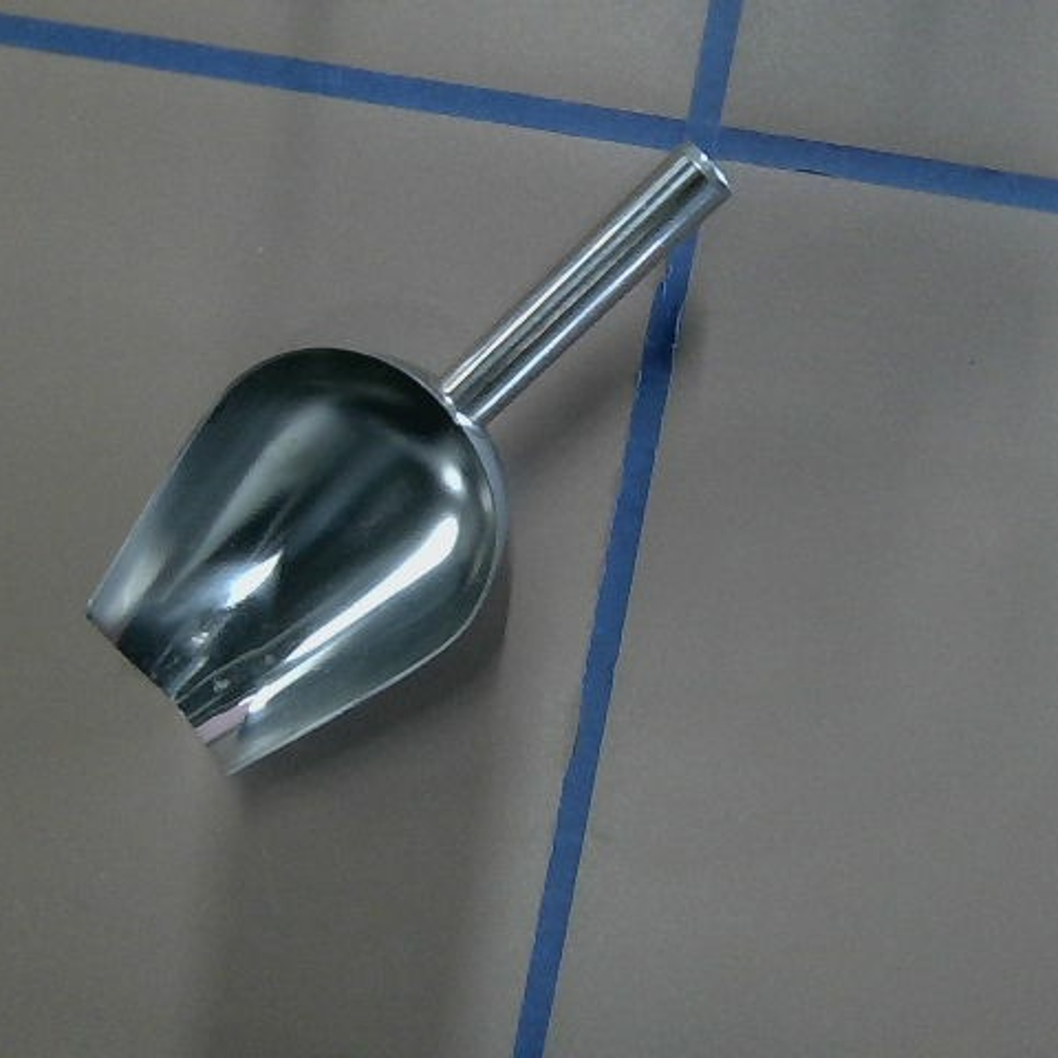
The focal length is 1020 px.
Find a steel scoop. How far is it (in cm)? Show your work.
Pixel: (318, 545)
Endpoints: (156, 684), (715, 168)
Apparent size = √((715 − 156)² + (684 − 168)²) = 761 px
Physical size ≈ 21.6 cm
Distance = focal length × physical size / apparent size = 1020 × 21.6 / 761 = 29.0 cm
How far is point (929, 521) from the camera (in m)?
0.304
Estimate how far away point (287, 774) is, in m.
0.321
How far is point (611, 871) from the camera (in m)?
0.319
